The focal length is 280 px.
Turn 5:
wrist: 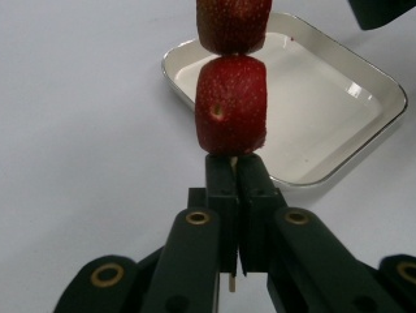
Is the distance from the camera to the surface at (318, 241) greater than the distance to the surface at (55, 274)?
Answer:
nope
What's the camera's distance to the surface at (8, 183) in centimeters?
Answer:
about 16.7 cm
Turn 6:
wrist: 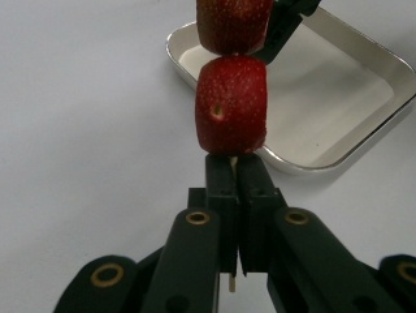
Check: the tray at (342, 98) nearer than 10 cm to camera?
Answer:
nope
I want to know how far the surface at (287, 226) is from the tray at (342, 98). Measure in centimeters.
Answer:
about 17.7 cm
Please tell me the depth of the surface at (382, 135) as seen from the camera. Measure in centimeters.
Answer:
about 20.1 cm
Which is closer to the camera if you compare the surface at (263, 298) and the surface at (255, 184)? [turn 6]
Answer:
the surface at (255, 184)
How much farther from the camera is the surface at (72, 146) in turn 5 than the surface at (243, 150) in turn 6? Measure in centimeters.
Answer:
9.2 cm
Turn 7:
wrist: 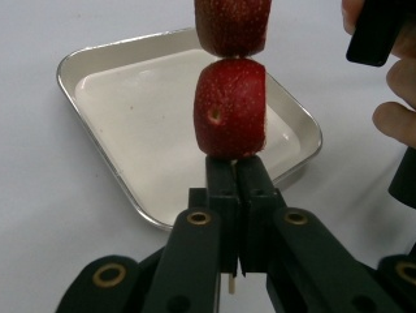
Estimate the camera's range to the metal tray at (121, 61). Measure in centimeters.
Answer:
about 21.7 cm
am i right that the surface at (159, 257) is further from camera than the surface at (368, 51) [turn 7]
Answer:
nope
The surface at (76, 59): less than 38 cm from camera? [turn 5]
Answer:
yep
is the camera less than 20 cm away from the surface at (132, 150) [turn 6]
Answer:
yep
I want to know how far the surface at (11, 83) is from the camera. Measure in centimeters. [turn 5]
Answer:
about 21.2 cm
